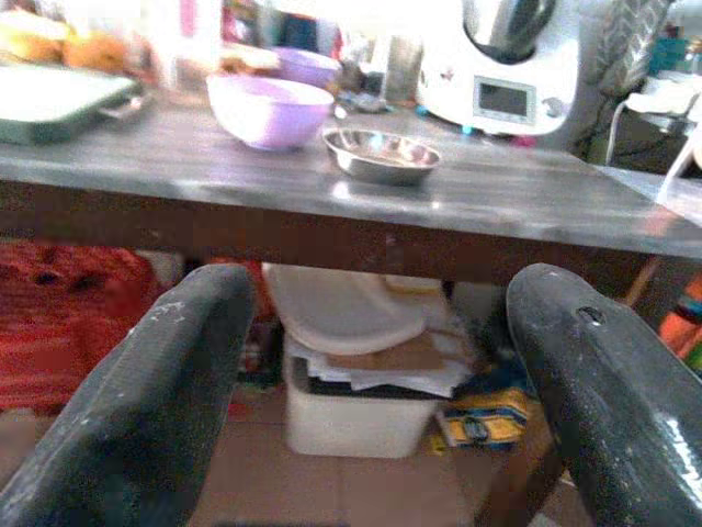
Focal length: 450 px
(1) Guess how far the spot at (x=555, y=29) is from the lens.
[a] 83.7 centimeters [b] 150.6 centimeters
Solution: a
(2) Please determine whether the spot at (x=260, y=381) is closer to the camera than the spot at (x=181, y=475).
[a] Yes [b] No
Solution: b
(3) Camera-to-spot at (x=569, y=458) range?
[a] 4.8 centimeters [b] 7.2 centimeters
Solution: b
(4) is the spot at (x=262, y=110) more distant from the lens than the spot at (x=686, y=92)
[a] No [b] Yes
Solution: a
(5) How far does the camera sit from the spot at (x=636, y=355)?
[a] 6.4 centimeters [b] 1.7 centimeters [c] 2.6 centimeters [d] 4.1 centimeters
Solution: a
(6) I want to know how far the spot at (x=636, y=355) is from the spot at (x=260, y=381).
[a] 112.1 centimeters [b] 65.5 centimeters
Solution: a
